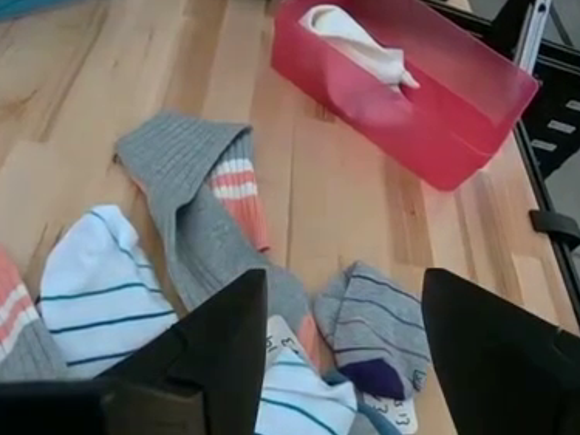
- What depth does the camera see pixel (554, 279) at?
- 468 mm
- What depth does the camera see pixel (296, 75) at?
- 508 mm
- What depth does the camera see pixel (409, 240) at?
- 442 mm
- What depth does the camera see pixel (546, 328) at?
- 75 mm
- What depth does the camera see pixel (410, 383) at?
- 344 mm
- What depth does the camera see pixel (194, 137) at?
- 408 mm
- What's the distance to pixel (79, 163) from the camera position?
- 388 mm
